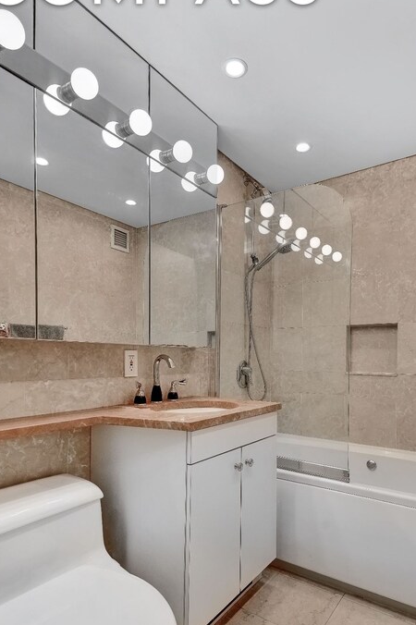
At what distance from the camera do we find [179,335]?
75.9 inches

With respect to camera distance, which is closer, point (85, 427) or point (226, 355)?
point (85, 427)

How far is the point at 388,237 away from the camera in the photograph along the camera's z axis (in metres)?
2.49

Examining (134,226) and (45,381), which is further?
(134,226)

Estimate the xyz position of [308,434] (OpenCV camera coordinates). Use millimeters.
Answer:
(606, 739, 2133)

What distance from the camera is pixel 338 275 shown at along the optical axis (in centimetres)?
223

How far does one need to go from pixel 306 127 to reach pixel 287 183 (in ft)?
2.26

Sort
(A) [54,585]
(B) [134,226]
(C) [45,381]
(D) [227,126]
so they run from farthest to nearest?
(D) [227,126], (B) [134,226], (C) [45,381], (A) [54,585]

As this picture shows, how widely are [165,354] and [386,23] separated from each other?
161 cm

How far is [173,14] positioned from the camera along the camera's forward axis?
1565 millimetres

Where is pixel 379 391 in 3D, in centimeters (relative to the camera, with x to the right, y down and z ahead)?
(116, 54, 238)

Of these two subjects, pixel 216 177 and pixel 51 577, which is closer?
pixel 51 577

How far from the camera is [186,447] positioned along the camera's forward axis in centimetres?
127

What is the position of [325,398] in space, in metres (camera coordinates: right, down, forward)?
(0.70, 0.52, 2.13)

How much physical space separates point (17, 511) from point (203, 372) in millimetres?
1241

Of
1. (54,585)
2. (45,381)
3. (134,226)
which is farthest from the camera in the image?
(134,226)

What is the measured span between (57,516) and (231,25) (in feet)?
6.12

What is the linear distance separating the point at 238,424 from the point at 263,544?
0.64 m

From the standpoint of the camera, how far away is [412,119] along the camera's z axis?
2.08 metres

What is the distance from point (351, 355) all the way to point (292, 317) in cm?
57

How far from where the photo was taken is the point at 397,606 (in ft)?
4.81

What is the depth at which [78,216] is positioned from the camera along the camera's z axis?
5.04ft

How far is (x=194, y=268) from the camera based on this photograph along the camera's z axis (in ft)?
6.84
